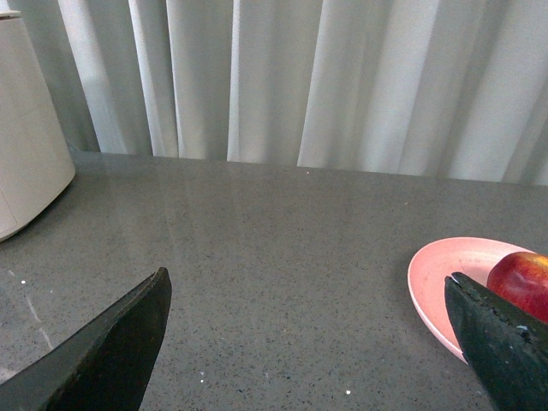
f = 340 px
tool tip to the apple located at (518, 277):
36 centimeters
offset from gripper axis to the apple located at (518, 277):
right by 25 centimeters and down by 17 centimeters
